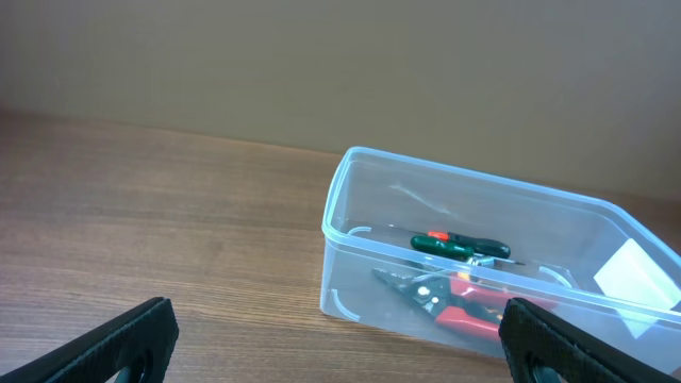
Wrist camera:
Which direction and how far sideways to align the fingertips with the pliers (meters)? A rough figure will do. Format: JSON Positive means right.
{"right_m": 0.10}
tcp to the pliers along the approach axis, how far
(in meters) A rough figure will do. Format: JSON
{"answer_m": 0.15}
